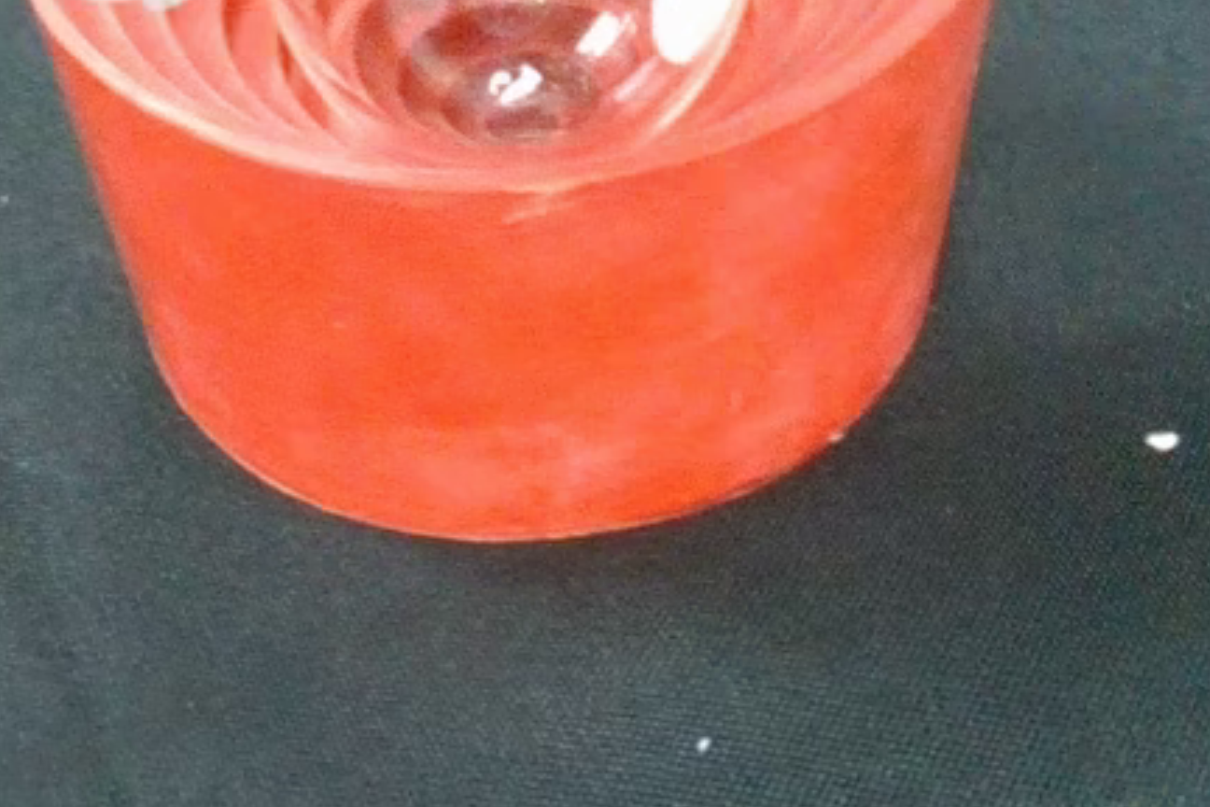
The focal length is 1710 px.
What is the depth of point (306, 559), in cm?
17.4
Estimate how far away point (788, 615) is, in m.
0.167
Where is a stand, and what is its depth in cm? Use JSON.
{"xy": [530, 270], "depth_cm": 14.4}
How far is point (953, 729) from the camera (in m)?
0.158
